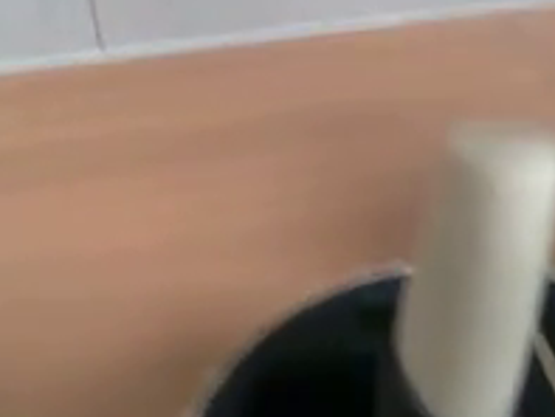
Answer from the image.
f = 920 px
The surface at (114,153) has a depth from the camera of 23.4 in.
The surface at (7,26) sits 27.0 in from the camera.
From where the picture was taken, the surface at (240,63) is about 26.5 in away.
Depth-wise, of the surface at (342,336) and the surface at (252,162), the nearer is the surface at (342,336).
